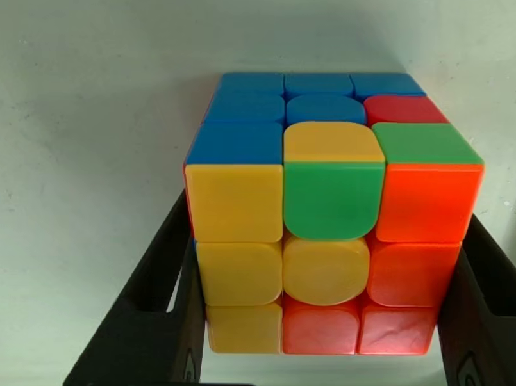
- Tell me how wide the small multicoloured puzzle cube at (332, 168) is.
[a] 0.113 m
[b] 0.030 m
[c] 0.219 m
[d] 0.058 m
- d
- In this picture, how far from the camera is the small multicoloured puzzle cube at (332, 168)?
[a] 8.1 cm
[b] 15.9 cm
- a
